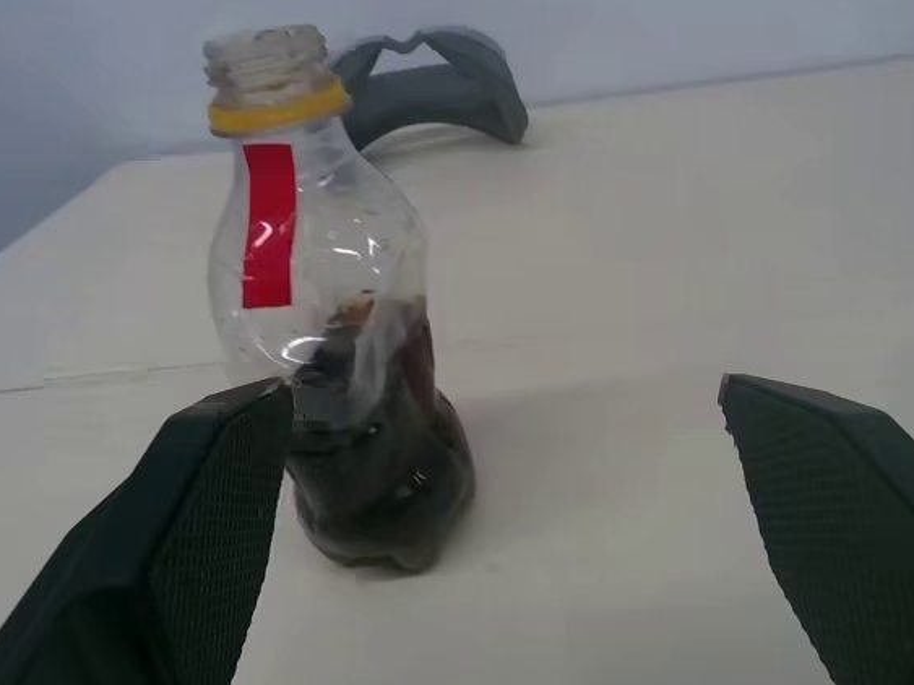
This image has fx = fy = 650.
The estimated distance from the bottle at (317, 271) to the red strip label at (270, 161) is 0.027m.
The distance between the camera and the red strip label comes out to 0.146m.
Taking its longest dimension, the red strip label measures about 0.037m.
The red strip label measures 0.011m across.
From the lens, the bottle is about 0.151m away.
